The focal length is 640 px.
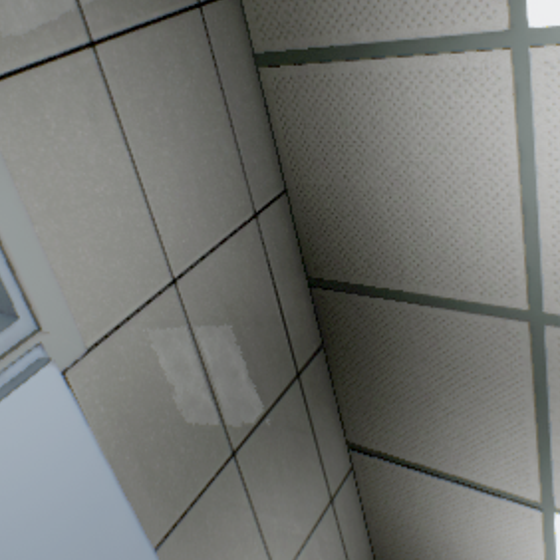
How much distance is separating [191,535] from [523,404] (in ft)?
4.48

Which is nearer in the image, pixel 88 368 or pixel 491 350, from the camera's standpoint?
pixel 88 368

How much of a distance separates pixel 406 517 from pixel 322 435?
2.27 ft

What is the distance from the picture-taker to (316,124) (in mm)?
2354

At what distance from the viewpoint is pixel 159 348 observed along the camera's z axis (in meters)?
2.18

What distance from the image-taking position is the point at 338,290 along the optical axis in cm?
279

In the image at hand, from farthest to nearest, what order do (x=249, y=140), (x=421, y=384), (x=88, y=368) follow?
(x=421, y=384), (x=249, y=140), (x=88, y=368)

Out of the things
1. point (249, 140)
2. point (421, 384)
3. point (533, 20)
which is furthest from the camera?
point (421, 384)

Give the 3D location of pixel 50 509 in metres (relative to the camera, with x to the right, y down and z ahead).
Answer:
(-0.60, 0.59, 1.75)

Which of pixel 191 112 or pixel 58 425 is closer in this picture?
pixel 58 425

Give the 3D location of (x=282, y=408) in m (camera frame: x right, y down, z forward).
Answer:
(0.02, 0.55, 2.85)

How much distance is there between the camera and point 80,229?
6.06 ft

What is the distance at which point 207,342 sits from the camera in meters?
2.38

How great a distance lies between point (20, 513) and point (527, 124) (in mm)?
1803

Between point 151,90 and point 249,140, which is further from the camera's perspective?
point 249,140

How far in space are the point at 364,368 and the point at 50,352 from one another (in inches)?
61.6

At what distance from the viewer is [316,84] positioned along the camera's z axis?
2256 mm

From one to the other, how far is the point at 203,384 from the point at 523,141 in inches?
55.0

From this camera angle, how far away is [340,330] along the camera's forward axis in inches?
115

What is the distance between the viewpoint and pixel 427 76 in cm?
201

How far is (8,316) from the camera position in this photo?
1757mm

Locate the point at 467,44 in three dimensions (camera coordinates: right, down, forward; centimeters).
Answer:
(58, -73, 189)

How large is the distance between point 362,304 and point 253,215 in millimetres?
636
